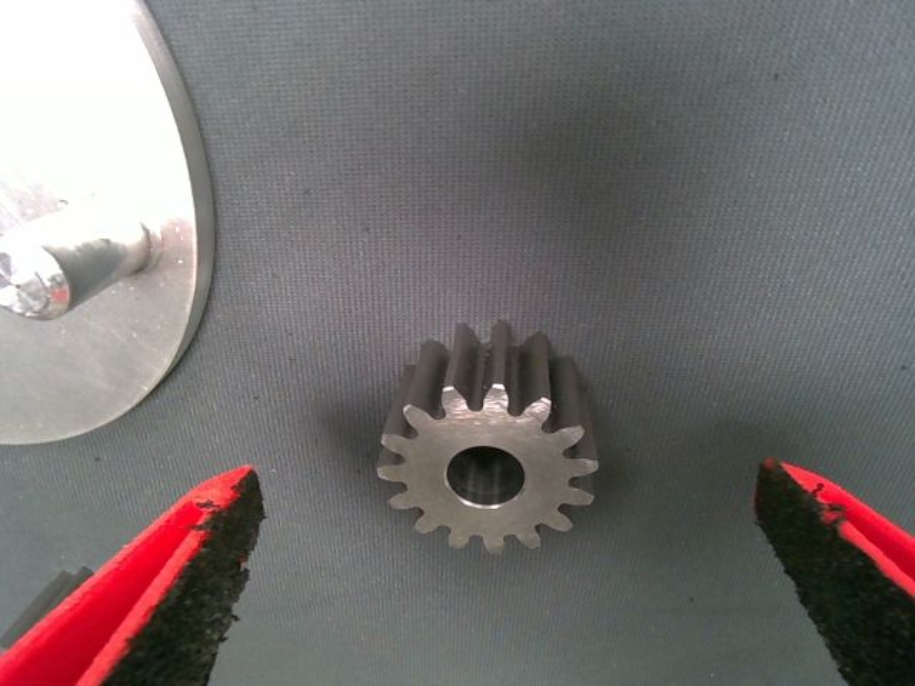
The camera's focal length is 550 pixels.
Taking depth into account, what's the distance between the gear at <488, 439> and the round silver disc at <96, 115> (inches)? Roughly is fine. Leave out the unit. 4
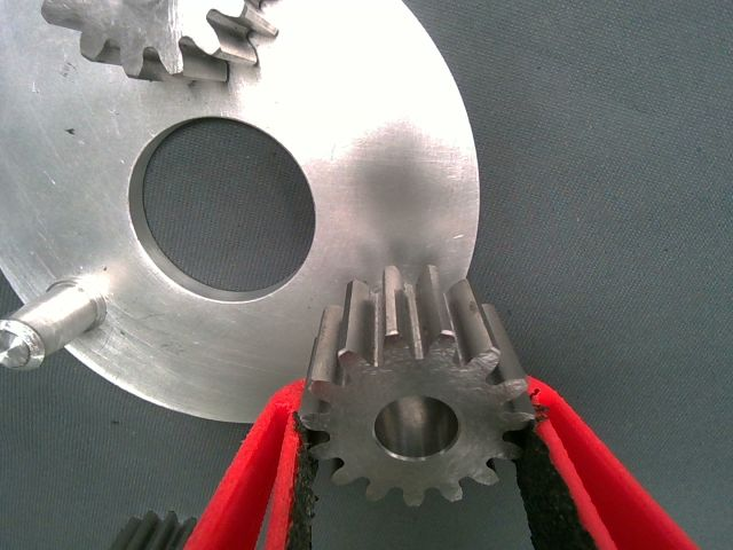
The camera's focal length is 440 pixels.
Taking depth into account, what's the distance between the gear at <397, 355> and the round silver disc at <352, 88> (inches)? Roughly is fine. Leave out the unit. 3
